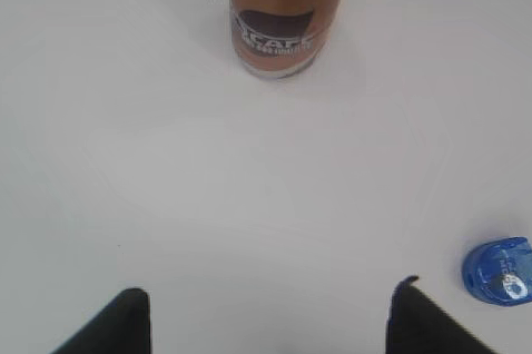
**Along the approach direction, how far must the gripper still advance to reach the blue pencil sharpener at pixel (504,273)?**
0.168 m

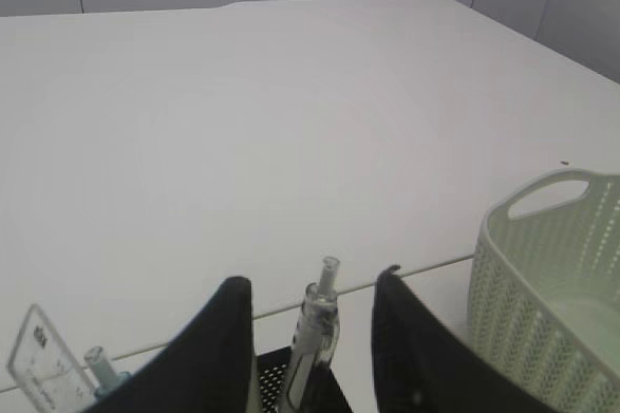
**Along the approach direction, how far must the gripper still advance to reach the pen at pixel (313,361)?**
0.030 m

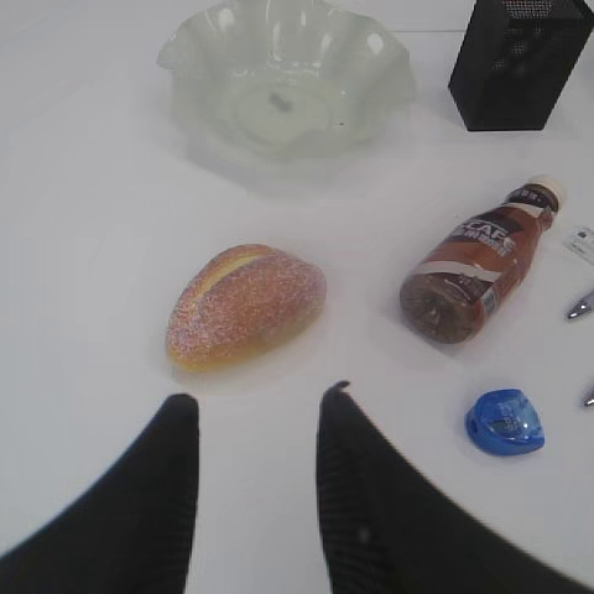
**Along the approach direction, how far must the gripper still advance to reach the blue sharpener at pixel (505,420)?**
0.209 m

